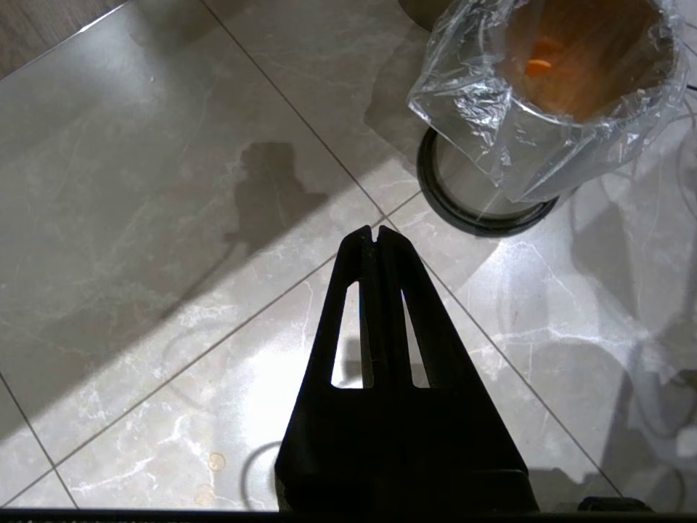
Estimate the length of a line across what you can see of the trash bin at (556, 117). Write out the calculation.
Real span ≈ 23.8 cm
Edge pixels: (422, 117), (671, 117)
Apparent span = 671 - 422 = 249 px
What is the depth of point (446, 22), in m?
0.445
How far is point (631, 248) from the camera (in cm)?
72.8
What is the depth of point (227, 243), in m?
0.739
